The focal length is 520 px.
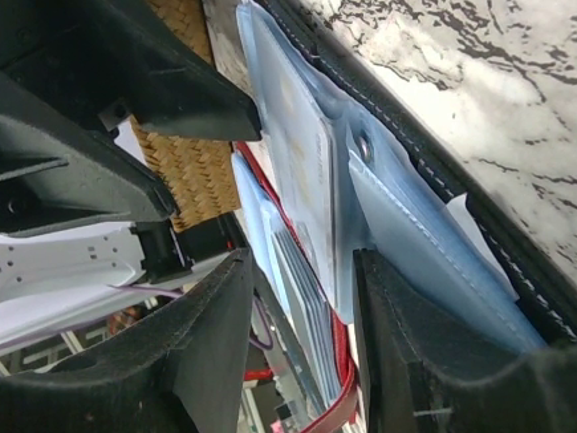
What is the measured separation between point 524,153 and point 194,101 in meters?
0.143

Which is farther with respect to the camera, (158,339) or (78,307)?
(78,307)

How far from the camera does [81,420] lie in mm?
51

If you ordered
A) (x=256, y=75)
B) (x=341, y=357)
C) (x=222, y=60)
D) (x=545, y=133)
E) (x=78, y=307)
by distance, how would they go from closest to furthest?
1. (x=545, y=133)
2. (x=256, y=75)
3. (x=341, y=357)
4. (x=222, y=60)
5. (x=78, y=307)

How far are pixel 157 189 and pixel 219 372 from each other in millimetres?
70

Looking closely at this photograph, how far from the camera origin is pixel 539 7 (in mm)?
58

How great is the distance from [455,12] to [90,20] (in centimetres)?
16.6

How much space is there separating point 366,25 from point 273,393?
295.7 cm

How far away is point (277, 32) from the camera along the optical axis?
14.0 cm

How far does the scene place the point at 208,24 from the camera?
30.2 cm

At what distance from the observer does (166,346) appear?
84 millimetres

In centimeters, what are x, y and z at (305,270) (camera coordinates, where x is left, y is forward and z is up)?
(-0.8, 24.7, -2.5)

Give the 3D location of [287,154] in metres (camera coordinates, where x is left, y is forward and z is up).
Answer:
(0.000, 0.164, 0.020)

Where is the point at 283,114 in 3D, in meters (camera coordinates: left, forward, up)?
(0.001, 0.151, 0.030)

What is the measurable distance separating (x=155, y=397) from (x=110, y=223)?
0.619 m

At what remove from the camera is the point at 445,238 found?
8.9 centimetres

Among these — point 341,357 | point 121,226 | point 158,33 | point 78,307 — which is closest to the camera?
point 158,33

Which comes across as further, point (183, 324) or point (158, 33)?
point (158, 33)

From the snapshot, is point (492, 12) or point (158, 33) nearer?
point (492, 12)

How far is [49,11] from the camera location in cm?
20.4

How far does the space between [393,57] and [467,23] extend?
0.089 feet

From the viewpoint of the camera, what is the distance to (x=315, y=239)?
166mm

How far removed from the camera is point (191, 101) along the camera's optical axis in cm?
19.4
